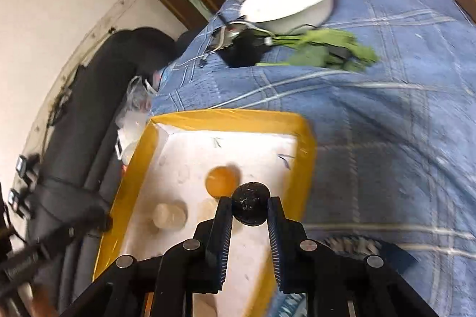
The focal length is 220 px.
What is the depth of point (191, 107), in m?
0.323
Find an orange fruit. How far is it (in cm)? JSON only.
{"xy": [221, 181], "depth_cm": 20.2}
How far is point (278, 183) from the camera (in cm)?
19.7
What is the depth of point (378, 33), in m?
0.206
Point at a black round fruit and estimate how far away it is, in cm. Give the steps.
Position in the image: (250, 208)
Edges: (246, 225), (253, 182)
Span in pixels = sqrt((253 - 246)^2 + (225 - 182)^2) = 44 px
True span: about 2.6 cm
Distance from the camera = focal length * true span / span in pixels = 220 * 2.6 / 44 = 13.0 cm
